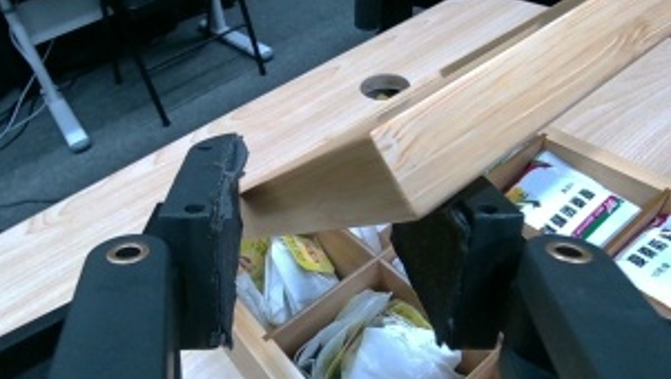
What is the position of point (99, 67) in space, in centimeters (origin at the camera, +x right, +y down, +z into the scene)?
(-103.2, -53.2, 201.1)

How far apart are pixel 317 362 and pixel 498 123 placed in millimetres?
163

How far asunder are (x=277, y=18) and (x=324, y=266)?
2.109m

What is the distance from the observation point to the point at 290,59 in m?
1.910

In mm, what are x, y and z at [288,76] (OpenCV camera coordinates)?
(-181, -425, 1818)

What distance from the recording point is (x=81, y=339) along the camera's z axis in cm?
5.5

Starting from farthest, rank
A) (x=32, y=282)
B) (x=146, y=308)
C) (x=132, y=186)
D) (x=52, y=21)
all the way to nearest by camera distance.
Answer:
(x=52, y=21) > (x=132, y=186) > (x=32, y=282) > (x=146, y=308)

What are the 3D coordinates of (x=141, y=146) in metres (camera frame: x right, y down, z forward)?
(-0.658, -0.148, 1.581)

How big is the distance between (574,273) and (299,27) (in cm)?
217.0

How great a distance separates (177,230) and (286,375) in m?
0.143

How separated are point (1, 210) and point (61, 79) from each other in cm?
75.2

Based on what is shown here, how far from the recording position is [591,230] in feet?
0.871

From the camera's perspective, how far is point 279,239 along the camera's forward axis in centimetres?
27.3

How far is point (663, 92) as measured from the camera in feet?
1.501

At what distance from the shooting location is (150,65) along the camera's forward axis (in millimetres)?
1964

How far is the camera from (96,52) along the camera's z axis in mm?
2005

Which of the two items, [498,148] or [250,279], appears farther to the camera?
[250,279]

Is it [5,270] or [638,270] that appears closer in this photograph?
[638,270]

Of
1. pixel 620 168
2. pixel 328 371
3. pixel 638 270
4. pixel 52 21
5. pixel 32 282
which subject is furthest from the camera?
pixel 52 21

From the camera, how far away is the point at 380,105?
47.6cm

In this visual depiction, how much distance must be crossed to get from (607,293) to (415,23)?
57.6cm

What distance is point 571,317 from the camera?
2.55 inches

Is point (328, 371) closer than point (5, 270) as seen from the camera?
Yes
